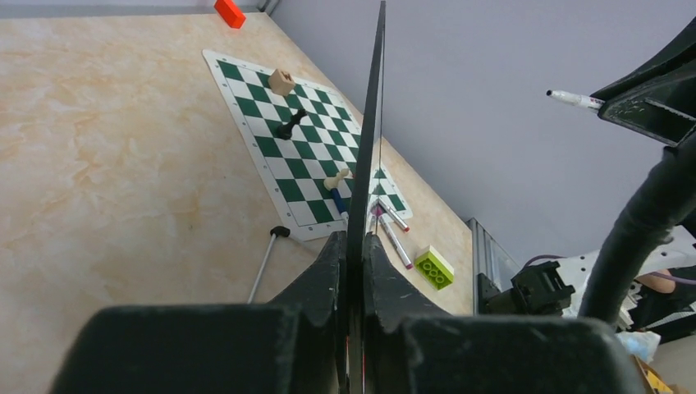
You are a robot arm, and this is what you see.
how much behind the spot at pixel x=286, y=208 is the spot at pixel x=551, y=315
0.122 meters
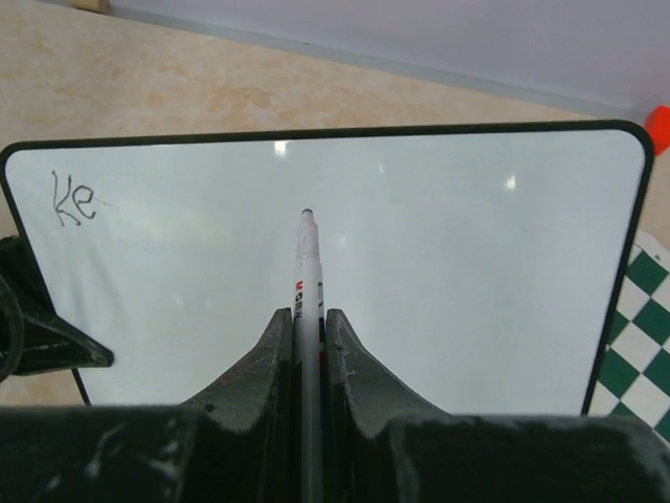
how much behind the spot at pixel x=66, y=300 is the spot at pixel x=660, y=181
0.193 meters
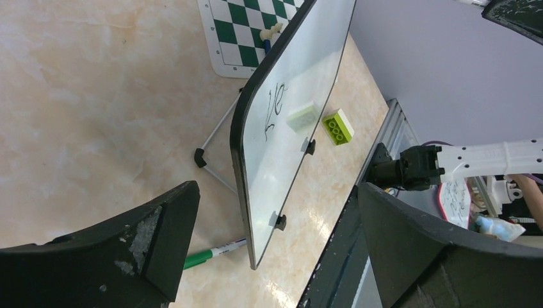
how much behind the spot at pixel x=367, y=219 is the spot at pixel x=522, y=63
0.516 meters
